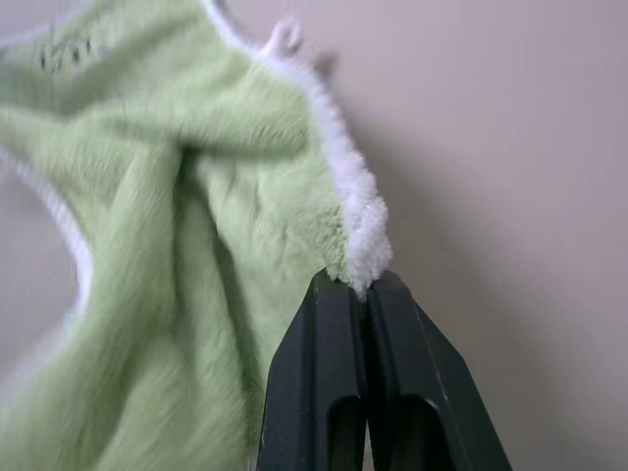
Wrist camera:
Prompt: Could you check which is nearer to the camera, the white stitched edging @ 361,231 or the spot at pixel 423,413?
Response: the spot at pixel 423,413

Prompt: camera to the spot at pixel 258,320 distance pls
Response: 113 mm

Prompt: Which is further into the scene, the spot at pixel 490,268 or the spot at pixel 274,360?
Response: the spot at pixel 490,268

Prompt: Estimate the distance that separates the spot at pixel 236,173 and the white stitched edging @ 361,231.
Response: 74 mm

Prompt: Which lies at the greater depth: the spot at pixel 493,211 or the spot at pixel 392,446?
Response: the spot at pixel 493,211

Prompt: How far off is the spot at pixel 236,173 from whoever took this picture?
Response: 144 mm

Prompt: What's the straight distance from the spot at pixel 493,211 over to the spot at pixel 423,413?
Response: 119 mm

